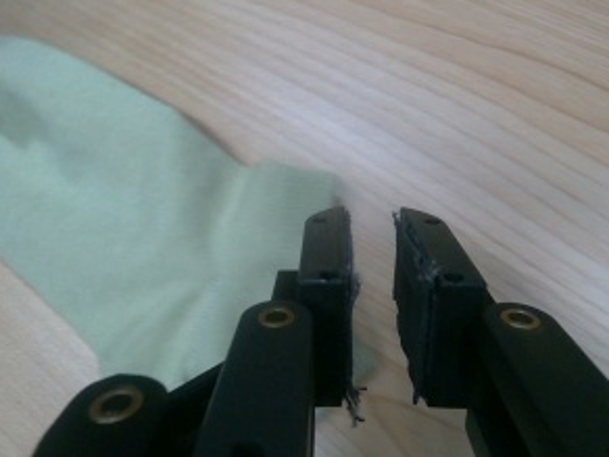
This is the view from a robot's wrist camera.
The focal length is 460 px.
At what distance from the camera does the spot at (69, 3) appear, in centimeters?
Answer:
20.0 cm.
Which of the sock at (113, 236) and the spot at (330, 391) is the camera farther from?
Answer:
The sock at (113, 236) is further away.
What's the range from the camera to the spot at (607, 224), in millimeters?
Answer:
It's roughly 133 mm from the lens.
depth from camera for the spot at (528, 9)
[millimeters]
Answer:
Roughly 163 mm from the viewpoint.
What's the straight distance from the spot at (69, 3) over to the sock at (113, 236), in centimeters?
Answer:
It's about 11.6 cm.
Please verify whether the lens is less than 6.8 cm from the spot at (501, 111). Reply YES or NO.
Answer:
NO
